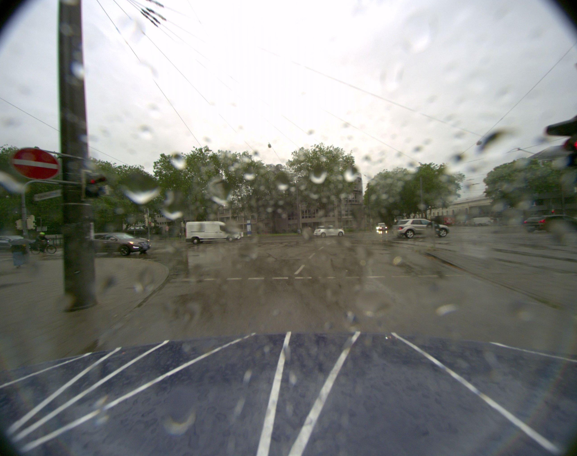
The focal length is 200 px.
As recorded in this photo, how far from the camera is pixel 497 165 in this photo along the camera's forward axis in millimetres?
44213

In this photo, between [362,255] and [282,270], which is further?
[362,255]

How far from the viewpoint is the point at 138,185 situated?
6361 centimetres

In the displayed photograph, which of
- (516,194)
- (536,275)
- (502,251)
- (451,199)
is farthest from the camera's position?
(451,199)

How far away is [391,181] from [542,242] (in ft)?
204

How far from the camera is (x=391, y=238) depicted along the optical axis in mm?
18811

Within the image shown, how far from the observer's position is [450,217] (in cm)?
7604

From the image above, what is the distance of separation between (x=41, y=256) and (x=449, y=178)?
7444cm

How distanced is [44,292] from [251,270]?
6.44 meters

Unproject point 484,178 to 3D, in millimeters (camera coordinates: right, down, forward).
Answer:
(45254, -11440, 46868)

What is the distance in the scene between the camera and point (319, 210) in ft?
202

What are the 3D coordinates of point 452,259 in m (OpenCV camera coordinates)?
(6.25, 1.19, 7.74)

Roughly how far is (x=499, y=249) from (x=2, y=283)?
866 inches

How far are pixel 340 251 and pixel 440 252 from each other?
4.70 m

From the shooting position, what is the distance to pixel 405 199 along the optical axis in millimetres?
68995

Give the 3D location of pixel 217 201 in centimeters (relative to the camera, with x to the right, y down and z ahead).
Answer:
(-1538, -574, 4430)

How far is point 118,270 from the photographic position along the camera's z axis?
943cm

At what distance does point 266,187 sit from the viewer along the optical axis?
4941 centimetres

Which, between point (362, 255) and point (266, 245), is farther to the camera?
point (266, 245)

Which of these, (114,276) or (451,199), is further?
(451,199)

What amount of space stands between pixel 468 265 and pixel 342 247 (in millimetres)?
7697

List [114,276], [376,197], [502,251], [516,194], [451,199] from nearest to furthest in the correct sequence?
1. [114,276]
2. [502,251]
3. [516,194]
4. [451,199]
5. [376,197]

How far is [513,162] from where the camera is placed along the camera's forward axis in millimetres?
40930
